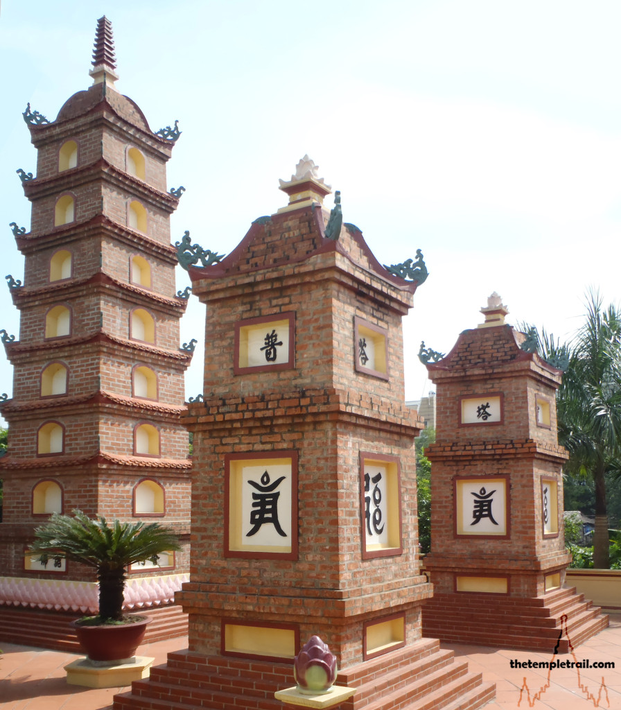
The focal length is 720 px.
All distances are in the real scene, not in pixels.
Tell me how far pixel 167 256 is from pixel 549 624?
11.5 m

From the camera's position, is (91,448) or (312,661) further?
(91,448)

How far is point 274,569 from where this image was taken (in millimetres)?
8086

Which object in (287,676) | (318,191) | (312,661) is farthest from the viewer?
(318,191)

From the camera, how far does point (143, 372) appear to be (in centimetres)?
1644

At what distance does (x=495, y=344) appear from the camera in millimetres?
15172

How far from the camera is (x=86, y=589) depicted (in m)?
13.6

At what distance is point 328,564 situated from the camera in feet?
25.4

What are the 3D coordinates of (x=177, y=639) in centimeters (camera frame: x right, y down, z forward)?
(-255, 546, 1388)

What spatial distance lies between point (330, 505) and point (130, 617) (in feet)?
16.6

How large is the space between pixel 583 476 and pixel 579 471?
1.18 metres

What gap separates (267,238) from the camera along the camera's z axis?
9.15 m

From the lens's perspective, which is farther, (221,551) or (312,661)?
(221,551)

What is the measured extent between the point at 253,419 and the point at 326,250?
7.02 ft

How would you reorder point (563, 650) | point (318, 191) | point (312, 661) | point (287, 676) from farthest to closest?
point (563, 650) → point (318, 191) → point (287, 676) → point (312, 661)

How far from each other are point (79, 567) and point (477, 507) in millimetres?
7976

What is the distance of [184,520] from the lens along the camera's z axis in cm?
1641

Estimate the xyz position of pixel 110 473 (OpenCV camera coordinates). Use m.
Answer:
(-4.06, 2.40, 14.69)

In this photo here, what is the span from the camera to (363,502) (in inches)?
327

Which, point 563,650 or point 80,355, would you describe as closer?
point 563,650

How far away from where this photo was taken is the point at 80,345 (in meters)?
15.4

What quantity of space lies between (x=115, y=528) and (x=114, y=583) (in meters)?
0.82

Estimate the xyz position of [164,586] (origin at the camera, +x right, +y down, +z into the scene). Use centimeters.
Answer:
(-294, 468, 1459)
